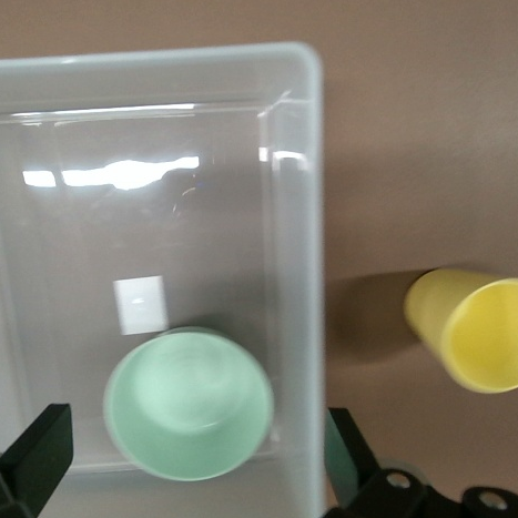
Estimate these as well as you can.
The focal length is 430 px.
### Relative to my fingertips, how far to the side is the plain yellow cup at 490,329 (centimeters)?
right: 21.5 centimeters

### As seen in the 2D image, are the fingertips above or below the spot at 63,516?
above

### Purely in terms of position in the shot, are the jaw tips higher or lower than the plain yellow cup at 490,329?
lower

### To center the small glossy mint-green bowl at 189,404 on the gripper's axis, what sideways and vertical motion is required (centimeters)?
left: 2.3 centimeters, down: 7.1 centimeters

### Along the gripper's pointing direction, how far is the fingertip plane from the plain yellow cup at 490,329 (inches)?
roughly 6.7 inches

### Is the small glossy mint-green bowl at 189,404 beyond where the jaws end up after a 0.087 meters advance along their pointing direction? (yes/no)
yes

